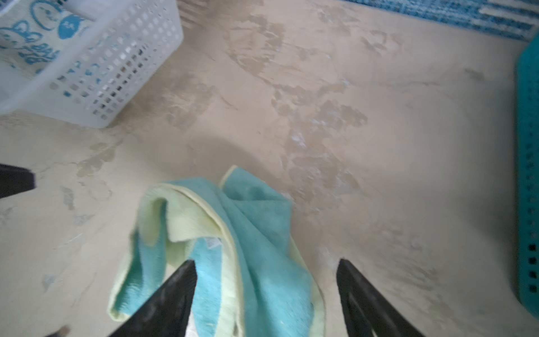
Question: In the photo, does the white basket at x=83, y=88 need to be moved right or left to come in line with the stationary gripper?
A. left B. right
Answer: B. right

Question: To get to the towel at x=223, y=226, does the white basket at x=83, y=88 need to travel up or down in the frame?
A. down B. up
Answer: A. down

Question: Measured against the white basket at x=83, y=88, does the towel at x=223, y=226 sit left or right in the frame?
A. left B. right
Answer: B. right

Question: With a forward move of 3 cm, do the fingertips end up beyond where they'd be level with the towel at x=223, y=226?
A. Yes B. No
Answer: B. No

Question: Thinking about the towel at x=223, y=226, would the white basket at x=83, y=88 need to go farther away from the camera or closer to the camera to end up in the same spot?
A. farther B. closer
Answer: B. closer

